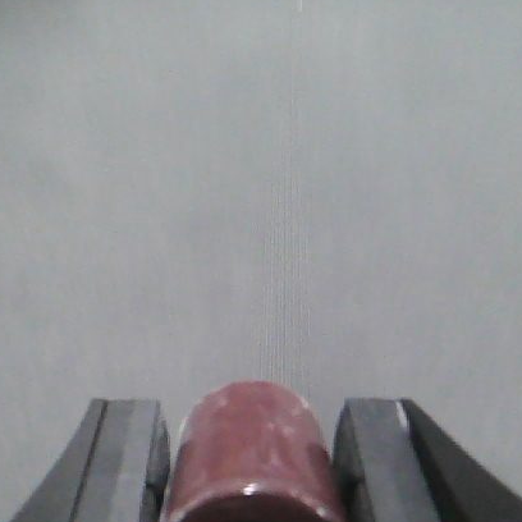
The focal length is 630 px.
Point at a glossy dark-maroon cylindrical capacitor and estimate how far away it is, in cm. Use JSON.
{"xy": [252, 514], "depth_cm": 9.2}
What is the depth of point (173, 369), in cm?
37.3
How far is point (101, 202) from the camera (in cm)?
47.6
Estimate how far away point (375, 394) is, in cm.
35.4
